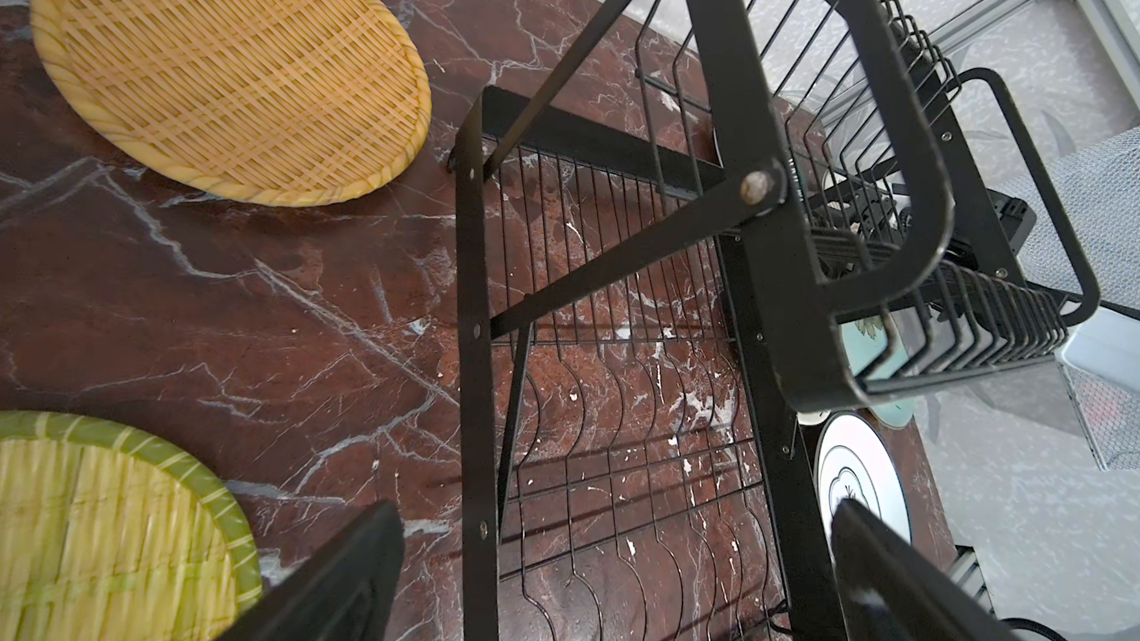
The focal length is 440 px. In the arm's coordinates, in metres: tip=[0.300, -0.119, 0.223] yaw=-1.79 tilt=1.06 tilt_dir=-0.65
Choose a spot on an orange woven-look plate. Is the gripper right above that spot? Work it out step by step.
Orange woven-look plate: at (214, 43)
Spot straight below the gripper: (393, 510)
Gap right in the picture ≈ -0.149 m
Gap up in the picture ≈ 0.234 m
Picture right, in the arm's axes = (cos(yaw), sin(yaw)) = (cos(-1.79), sin(-1.79)) = (-0.217, -0.976)
Picture up, in the arm's axes = (-sin(yaw), cos(yaw)) = (0.976, -0.217)
Move = gap right × picture right + gap up × picture up = -0.149 × (-0.217, -0.976) + 0.234 × (0.976, -0.217) = (0.261, 0.095) m
New position = tip + move = (0.300, -0.119) + (0.261, 0.095) = (0.561, -0.024) m
Length of the move = √(0.261² + 0.095²) = 0.278 m
Lined up (within 0.02 m)? 0.278 ≥ 0.02, so no
